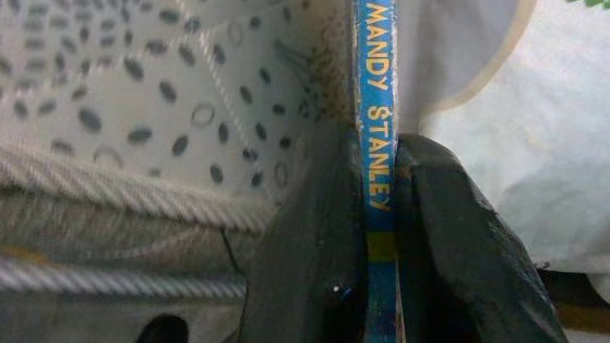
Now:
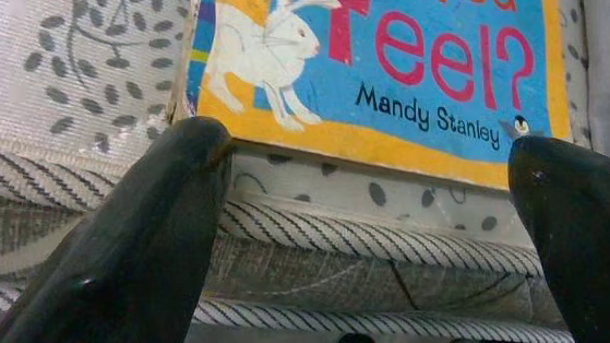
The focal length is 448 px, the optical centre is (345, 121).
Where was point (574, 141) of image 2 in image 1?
hidden
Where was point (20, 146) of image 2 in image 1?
out of view
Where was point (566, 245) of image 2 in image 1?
on the gripper
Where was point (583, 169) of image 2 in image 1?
on the gripper
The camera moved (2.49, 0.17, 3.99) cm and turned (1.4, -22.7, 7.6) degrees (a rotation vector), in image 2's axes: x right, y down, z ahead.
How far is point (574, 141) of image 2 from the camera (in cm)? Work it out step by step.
In image 1: hidden, so can't triangulate
Estimated depth ≈ 18.2 cm
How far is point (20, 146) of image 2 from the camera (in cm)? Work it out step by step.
In image 1: out of view, so can't triangulate
Estimated depth ≈ 9.4 cm
